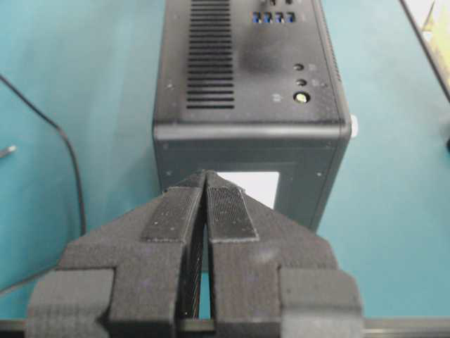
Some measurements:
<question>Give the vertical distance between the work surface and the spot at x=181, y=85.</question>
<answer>Roughly 19.8 cm.</answer>
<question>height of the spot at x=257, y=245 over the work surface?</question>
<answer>Roughly 32.1 cm.</answer>
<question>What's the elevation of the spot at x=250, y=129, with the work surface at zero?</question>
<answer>Roughly 19.3 cm.</answer>
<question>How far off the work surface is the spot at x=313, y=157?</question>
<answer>Roughly 17.0 cm.</answer>
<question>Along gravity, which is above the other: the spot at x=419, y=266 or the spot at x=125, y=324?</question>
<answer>The spot at x=125, y=324.</answer>
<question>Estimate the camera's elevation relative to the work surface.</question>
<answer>Roughly 38.9 cm.</answer>
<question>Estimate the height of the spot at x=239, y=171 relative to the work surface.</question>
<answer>Roughly 15.6 cm.</answer>
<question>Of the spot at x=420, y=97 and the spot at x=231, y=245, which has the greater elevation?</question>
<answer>The spot at x=231, y=245.</answer>
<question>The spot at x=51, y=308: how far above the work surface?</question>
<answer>Roughly 32.5 cm.</answer>
